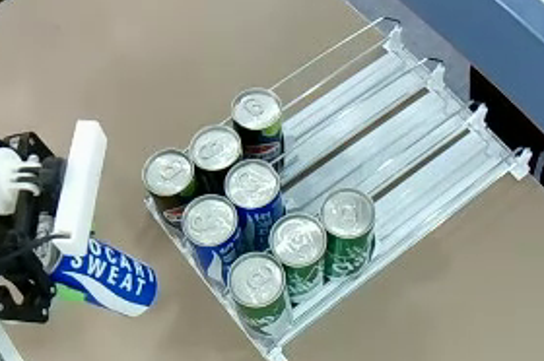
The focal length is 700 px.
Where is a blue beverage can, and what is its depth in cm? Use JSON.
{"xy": [105, 278], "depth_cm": 54.4}
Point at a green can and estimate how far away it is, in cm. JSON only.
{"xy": [257, 278], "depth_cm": 61.7}
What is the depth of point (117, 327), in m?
0.750
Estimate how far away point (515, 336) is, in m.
0.741
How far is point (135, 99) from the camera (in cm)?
84.0
